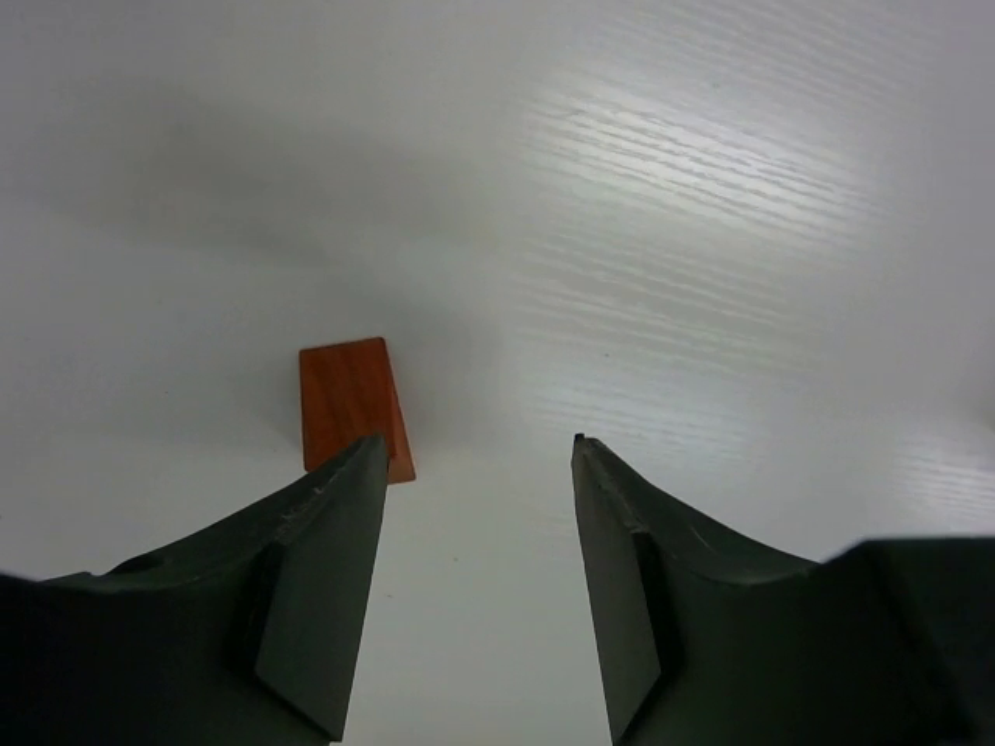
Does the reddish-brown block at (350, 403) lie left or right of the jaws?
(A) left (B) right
A

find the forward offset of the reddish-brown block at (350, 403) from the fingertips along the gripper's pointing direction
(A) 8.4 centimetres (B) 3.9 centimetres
B

